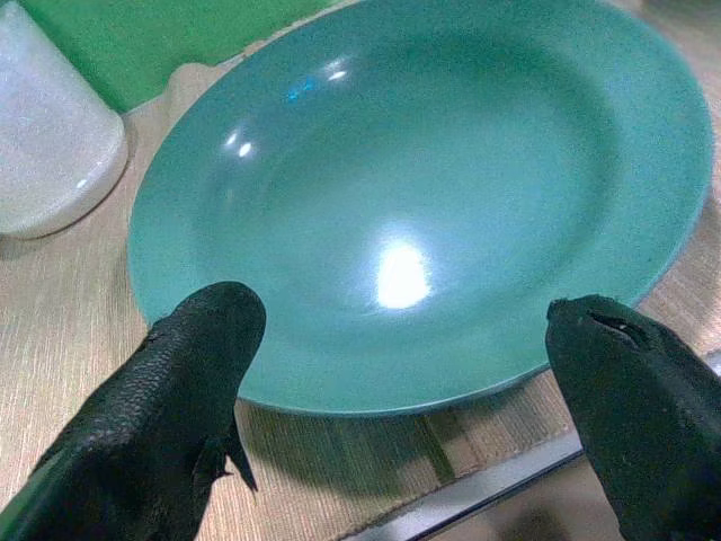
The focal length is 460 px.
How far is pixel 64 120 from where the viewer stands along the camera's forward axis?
0.251m

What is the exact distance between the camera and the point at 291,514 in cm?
14.4

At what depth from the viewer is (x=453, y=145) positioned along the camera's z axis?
0.647 ft

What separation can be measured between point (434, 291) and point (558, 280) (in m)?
0.040

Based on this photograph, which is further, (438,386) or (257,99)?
(257,99)

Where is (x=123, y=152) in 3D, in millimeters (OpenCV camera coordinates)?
(-149, -74, 282)

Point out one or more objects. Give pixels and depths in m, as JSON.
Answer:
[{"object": "teal plate", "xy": [428, 148], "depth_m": 0.202}, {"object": "white jar", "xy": [44, 136], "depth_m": 0.243}, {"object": "woven tan table", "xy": [67, 326], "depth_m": 0.224}]

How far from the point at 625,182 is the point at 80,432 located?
6.23 inches

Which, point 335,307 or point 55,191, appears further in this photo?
point 55,191

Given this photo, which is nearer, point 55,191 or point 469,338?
point 469,338

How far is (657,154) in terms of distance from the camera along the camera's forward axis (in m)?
0.144

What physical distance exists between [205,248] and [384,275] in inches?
3.18

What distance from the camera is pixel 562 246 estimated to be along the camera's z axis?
5.89 inches

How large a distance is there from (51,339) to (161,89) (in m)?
0.192

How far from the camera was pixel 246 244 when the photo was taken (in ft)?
0.661

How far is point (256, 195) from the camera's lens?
0.218 metres

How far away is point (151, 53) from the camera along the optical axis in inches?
12.07

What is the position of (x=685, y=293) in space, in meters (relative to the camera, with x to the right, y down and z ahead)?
(0.100, 0.007, 0.141)
